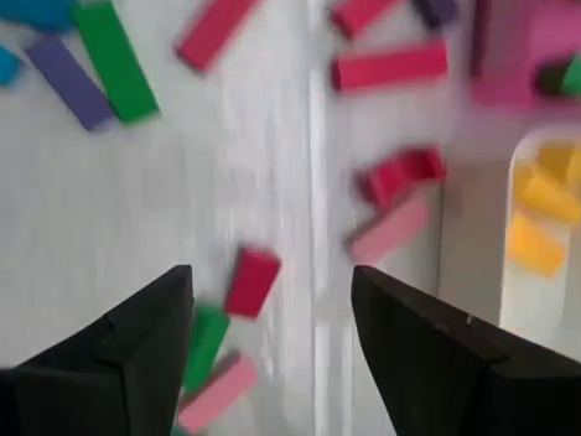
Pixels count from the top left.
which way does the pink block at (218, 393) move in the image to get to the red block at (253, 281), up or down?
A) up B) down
A)
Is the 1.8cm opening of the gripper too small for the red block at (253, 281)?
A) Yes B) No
A)
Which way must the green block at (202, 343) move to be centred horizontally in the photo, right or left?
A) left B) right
B)
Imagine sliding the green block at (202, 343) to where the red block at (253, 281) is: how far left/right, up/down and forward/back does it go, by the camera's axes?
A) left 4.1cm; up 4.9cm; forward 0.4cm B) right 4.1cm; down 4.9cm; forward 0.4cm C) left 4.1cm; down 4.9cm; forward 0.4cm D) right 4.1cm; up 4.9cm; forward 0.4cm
D)
